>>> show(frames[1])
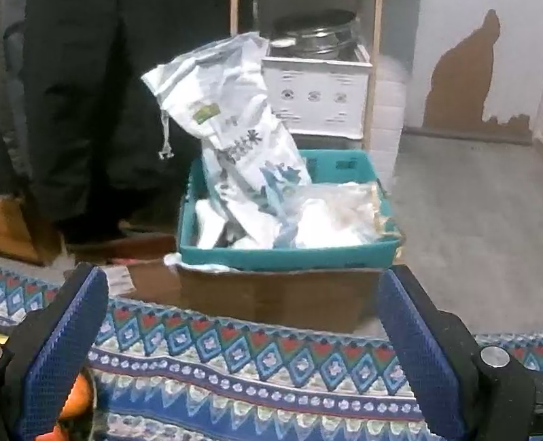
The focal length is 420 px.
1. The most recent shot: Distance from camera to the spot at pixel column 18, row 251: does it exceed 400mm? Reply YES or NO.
YES
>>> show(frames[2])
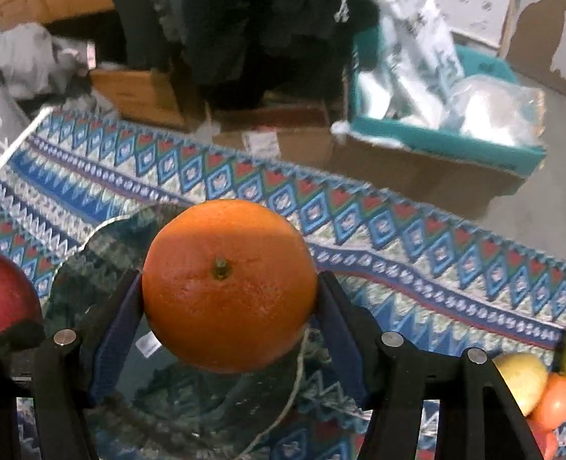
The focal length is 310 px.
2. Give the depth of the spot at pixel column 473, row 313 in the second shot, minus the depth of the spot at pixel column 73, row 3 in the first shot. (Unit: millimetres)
-284mm
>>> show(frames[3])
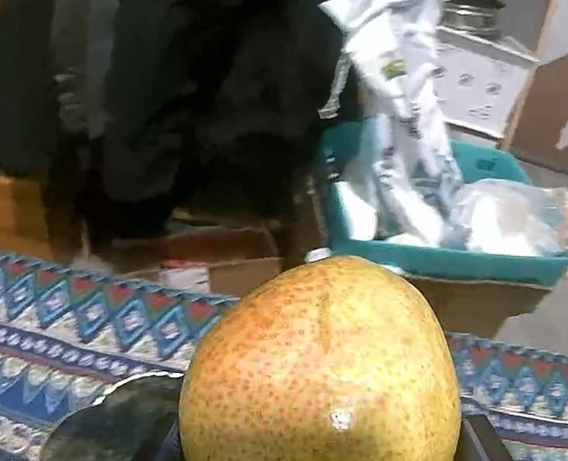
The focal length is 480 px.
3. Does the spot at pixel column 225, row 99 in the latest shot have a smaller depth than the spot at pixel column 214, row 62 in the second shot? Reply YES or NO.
NO
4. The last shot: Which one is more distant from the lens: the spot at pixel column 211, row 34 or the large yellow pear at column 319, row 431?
the spot at pixel column 211, row 34
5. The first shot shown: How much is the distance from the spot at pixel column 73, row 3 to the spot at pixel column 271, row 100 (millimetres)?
roughly 436mm
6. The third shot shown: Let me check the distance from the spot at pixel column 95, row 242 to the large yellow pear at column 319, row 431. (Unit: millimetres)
roughly 900mm
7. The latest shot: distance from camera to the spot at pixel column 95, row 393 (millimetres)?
roughly 338mm
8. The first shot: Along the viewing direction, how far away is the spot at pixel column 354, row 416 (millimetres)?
roughly 423mm
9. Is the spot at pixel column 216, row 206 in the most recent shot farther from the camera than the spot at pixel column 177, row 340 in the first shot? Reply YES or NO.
YES
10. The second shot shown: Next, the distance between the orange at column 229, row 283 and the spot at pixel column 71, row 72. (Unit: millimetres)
roughly 919mm
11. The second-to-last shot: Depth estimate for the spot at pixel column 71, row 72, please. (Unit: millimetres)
roughly 651mm
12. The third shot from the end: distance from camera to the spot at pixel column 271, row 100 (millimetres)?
roughly 832mm
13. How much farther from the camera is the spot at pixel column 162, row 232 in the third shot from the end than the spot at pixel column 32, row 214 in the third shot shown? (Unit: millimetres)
213mm
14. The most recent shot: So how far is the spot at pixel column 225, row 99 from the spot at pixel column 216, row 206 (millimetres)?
roughly 282mm
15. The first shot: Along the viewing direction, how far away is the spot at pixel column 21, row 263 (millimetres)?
roughly 1015mm
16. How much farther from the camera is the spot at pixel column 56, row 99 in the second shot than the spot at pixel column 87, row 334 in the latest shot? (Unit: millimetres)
291mm
